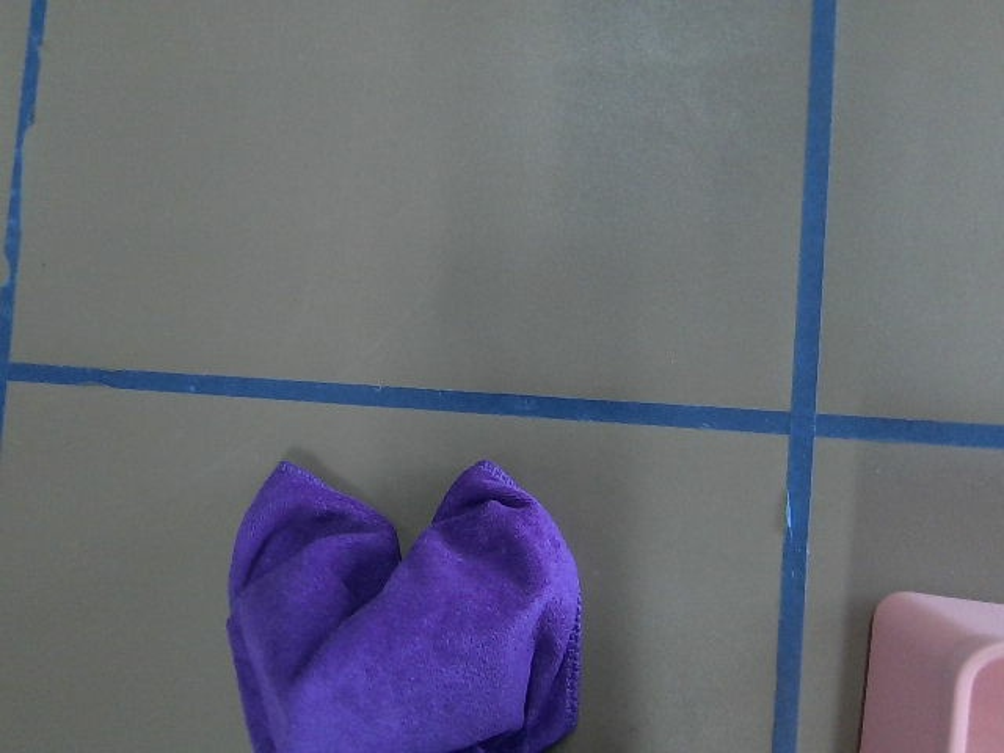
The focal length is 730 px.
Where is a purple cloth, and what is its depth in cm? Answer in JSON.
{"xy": [441, 650], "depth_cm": 27.5}
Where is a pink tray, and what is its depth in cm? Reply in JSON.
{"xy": [935, 662], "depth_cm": 22.8}
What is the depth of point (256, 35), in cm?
36.9
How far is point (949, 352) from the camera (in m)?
0.31
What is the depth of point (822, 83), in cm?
32.0
